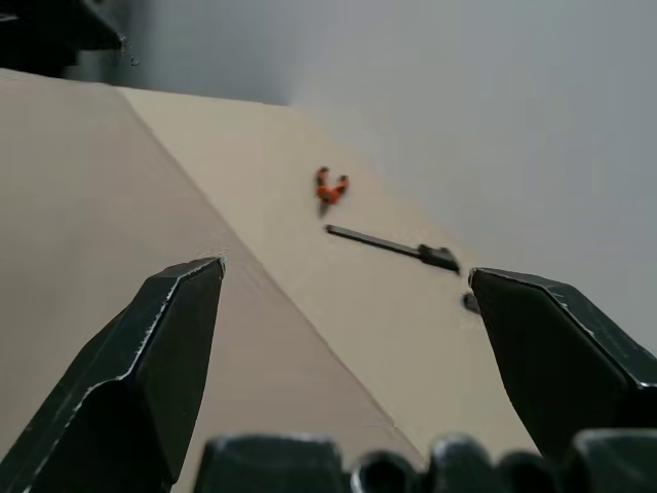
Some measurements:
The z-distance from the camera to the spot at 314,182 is 0.75 m.
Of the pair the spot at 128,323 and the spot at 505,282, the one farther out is the spot at 505,282.
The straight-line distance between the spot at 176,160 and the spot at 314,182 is 0.25 m.
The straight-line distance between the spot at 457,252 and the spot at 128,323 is 0.69 m.
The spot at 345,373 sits 0.39 m from the camera.
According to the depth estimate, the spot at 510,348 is 0.09 m from the camera.
